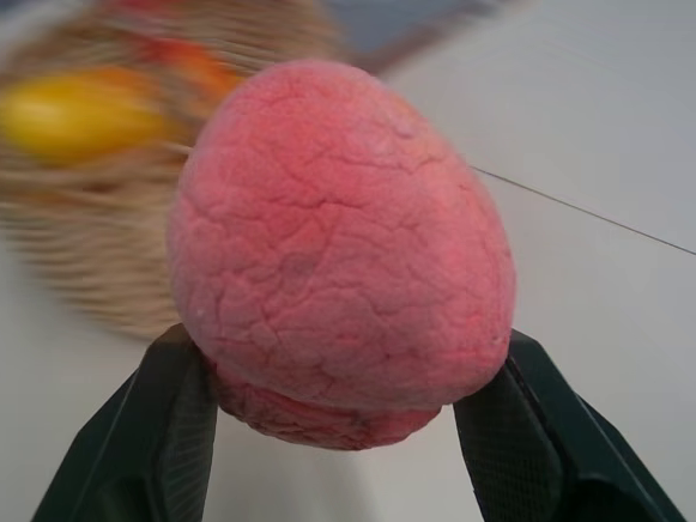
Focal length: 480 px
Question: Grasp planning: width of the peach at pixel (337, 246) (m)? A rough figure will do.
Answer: 0.05 m

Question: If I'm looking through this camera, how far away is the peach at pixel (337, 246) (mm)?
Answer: 61 mm

